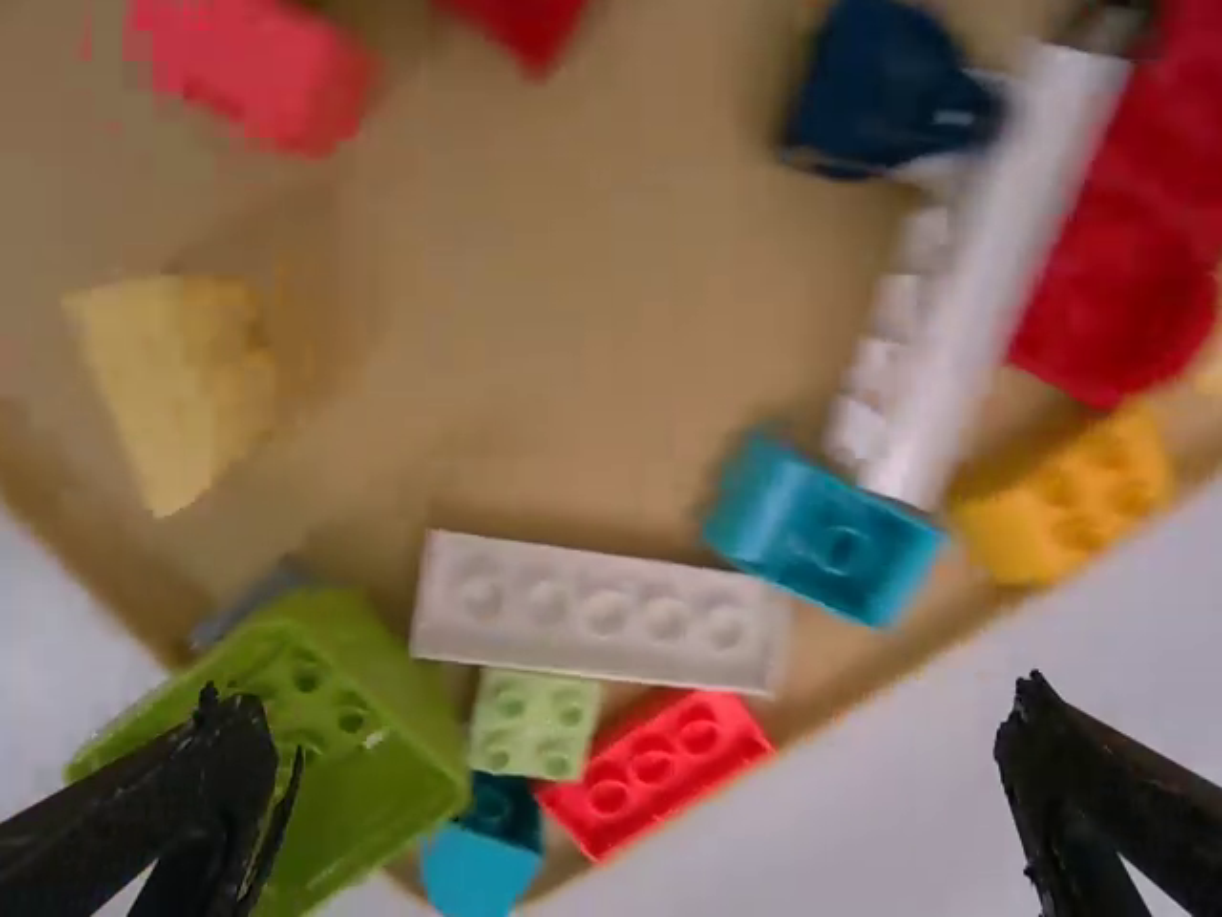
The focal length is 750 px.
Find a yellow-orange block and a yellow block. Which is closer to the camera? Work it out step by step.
Yellow-orange block: at (1070, 501), depth ≈ 19.7 cm
Yellow block: at (178, 383), depth ≈ 14.8 cm
Compare the depths: 14.8 < 19.7
Closer: yellow block
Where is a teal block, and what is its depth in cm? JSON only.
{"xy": [821, 526], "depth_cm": 19.3}
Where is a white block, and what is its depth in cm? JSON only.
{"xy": [596, 612], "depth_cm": 19.6}
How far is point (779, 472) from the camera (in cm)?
18.8
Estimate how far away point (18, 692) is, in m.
0.200
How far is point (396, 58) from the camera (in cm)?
16.7
